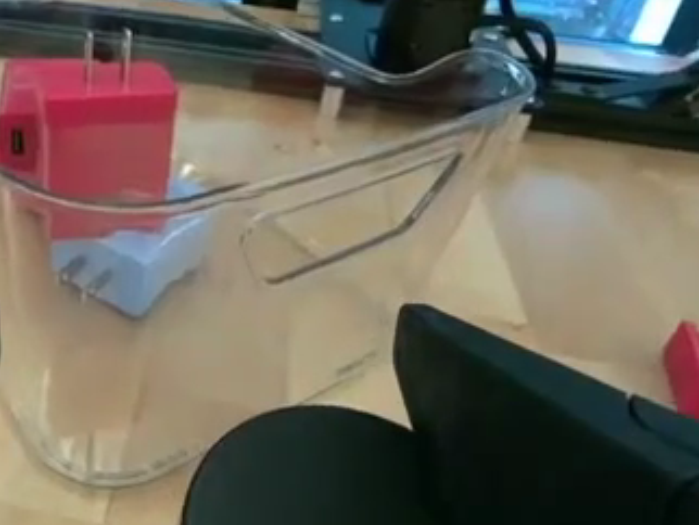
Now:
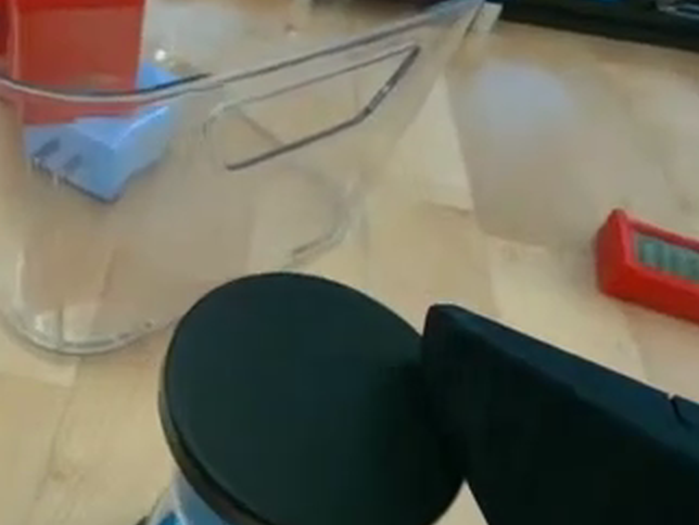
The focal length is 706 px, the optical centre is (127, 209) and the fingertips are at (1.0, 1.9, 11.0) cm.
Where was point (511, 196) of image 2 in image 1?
[564, 309]
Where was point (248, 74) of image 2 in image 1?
[282, 184]
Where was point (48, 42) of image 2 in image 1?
[78, 156]
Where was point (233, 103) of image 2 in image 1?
[268, 213]
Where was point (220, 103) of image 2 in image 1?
[255, 213]
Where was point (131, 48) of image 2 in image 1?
[161, 161]
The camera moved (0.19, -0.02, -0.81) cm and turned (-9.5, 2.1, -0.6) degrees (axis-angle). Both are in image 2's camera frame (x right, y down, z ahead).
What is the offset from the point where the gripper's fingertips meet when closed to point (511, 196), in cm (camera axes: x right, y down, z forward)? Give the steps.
Same point in image 1: (564, 309)
Lens distortion: small, but there's too little parallax to triangulate reliably
Estimated depth ≈ 30.2 cm
Right of the camera ≈ 16.6 cm
Down from the camera ≈ -0.6 cm
From the fingertips = (right, down, depth) - fingertips = (16.6, -0.6, 30.2) - (1.0, 1.9, 11.0) = (15.6, -2.5, 19.2) cm
Between the fingers? no
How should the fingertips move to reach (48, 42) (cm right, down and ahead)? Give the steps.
Same point in image 1: (78, 156)
Lens distortion: small
With the camera's turn undone = (78, 156) rotated by (9.5, -2.1, 0.6) degrees = (51, 35)
Parallax in y = 35 - 42 = -7 px, too small to triangulate
Estimated depth ≈ 24.0 cm
Right of the camera = (x - centre x) * depth / focal length = (48 - 127) * 24.0 / 706 = -2.7 cm
Down from the camera = (y - centre y) * depth / focal length = (42 - 209) * 24.0 / 706 = -5.7 cm
From the fingertips = (right, down, depth) - fingertips = (-2.7, -5.7, 24.0) - (1.0, 1.9, 11.0) = (-3.7, -7.6, 13.0) cm
Between the fingers? no
